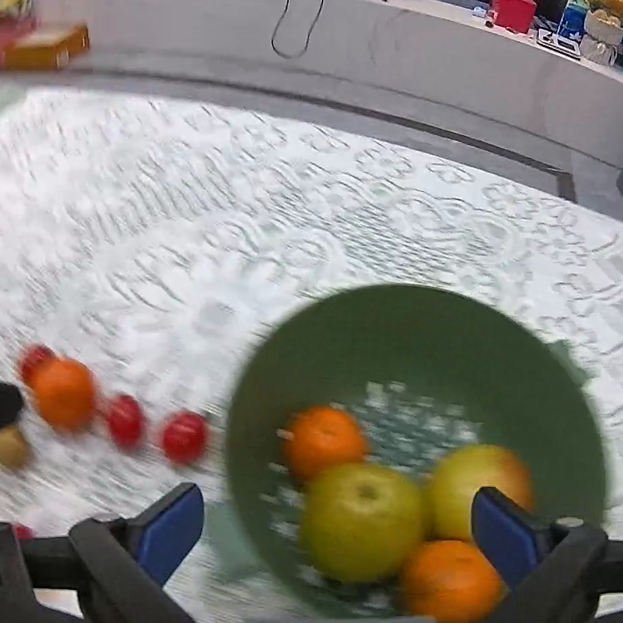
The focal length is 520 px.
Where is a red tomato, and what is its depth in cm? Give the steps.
Position in the image: (183, 437)
Edge pixels: (176, 463), (191, 412)
Size in the image = sqrt((191 - 176)**2 + (463 - 412)**2) = 53 px
Actual size ~ 3.1 cm
Depth = focal length * actual size / size in the image = 520 * 3.1 / 53 = 30.4 cm
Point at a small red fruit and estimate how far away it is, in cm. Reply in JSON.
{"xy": [34, 356], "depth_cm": 29.9}
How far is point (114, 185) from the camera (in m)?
0.455
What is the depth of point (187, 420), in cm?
29.1
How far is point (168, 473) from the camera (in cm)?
29.6
